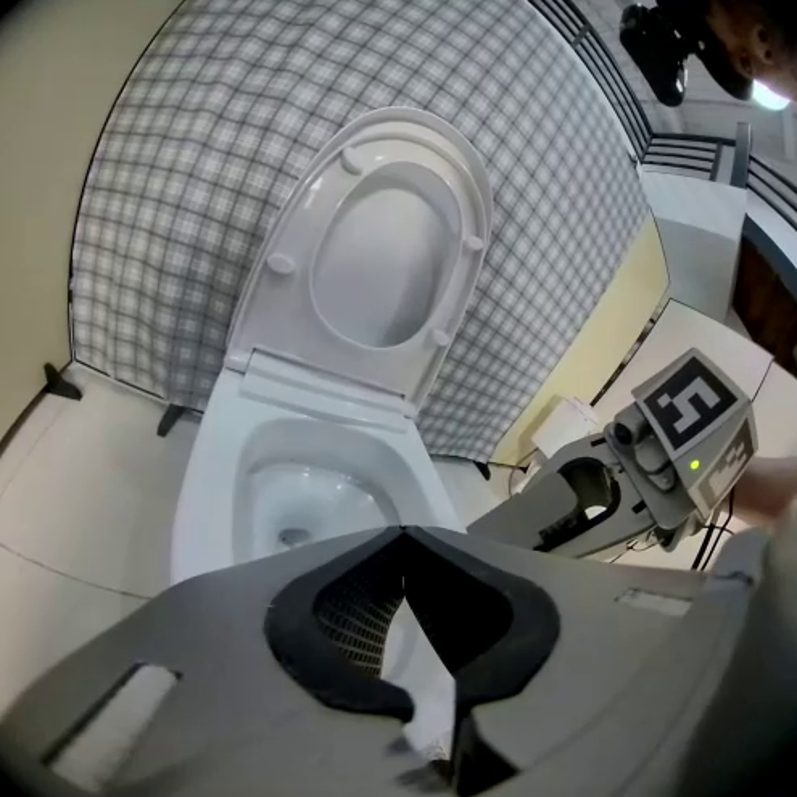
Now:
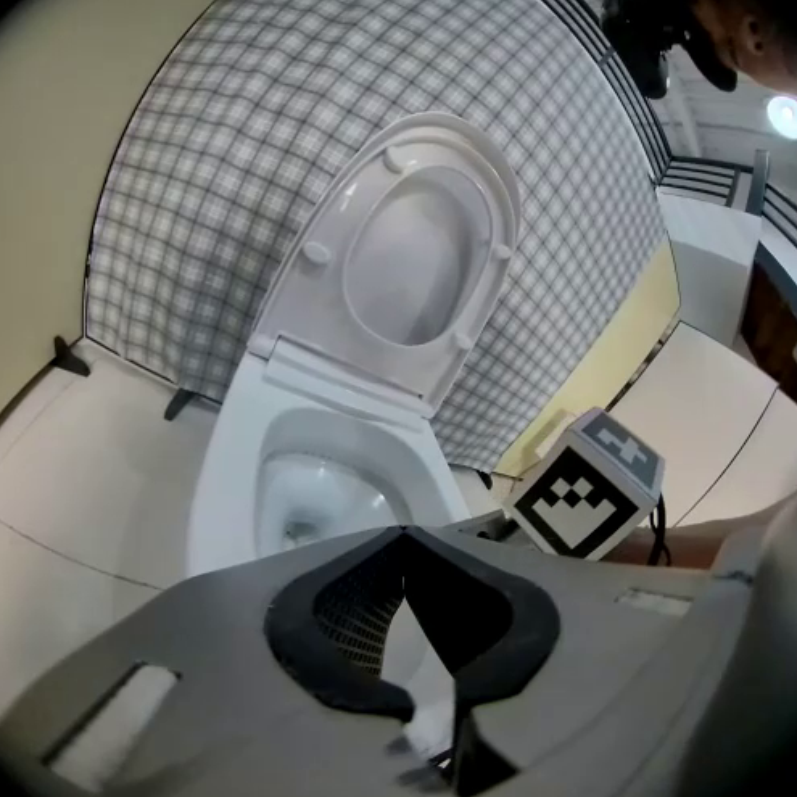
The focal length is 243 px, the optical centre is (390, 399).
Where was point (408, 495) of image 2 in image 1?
[395, 497]
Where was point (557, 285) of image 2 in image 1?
[541, 271]
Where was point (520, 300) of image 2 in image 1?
[503, 289]
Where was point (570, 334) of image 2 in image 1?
[557, 319]
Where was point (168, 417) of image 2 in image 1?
[161, 433]
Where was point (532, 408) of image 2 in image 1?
[523, 395]
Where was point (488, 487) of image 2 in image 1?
[487, 477]
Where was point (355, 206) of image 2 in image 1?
[316, 212]
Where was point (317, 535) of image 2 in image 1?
[313, 538]
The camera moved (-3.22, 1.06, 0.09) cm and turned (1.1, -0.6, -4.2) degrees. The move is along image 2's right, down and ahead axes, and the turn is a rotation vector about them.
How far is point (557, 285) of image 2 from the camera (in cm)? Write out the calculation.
Match in image 1: (541, 271)
Lens distortion: too large to triangulate
Depth ≈ 74.1 cm
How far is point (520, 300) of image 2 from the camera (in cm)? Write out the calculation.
Match in image 1: (503, 289)
Lens distortion: too large to triangulate
Depth ≈ 74.0 cm
